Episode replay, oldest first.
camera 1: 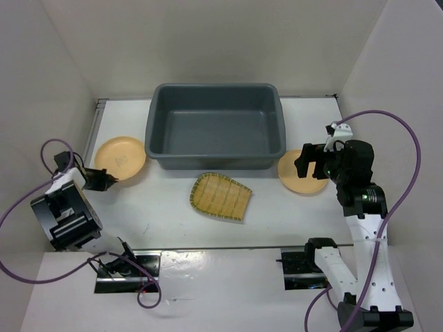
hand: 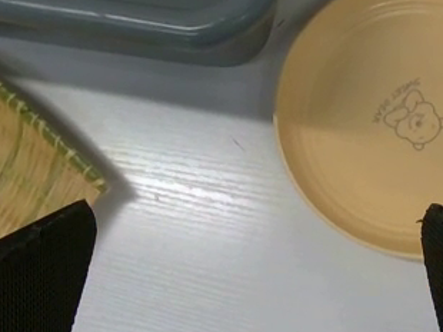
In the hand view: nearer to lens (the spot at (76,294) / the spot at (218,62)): The spot at (76,294)
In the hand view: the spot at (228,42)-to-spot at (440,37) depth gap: 0.105 m
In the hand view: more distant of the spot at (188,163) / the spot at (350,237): The spot at (188,163)
